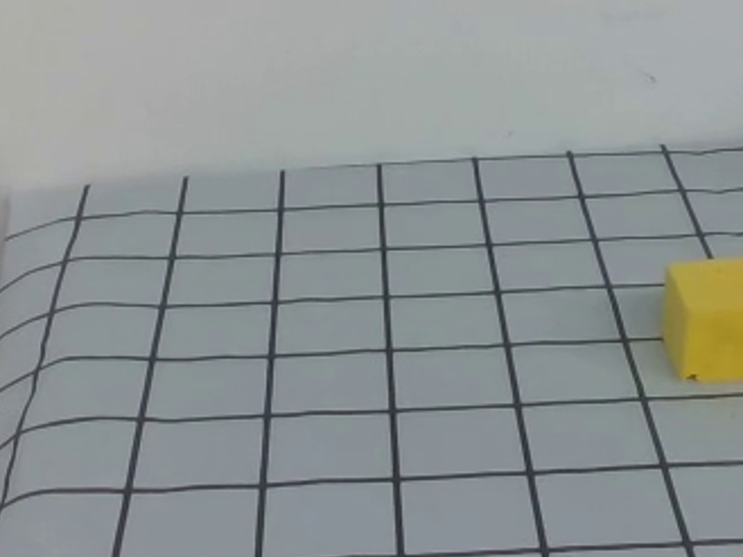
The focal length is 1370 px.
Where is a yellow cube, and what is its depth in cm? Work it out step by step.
Position in the image: (719, 307)
Edge pixels: (720, 260), (720, 379)
Size in pixels = 379 − 260 = 119 px
Real size ≈ 4.4 cm
Depth = focal length × real size ÷ size in pixels = 1370 × 4.4 ÷ 119 = 50.7 cm
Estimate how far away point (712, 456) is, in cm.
47.7
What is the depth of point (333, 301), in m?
0.564
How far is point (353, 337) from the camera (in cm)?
54.2
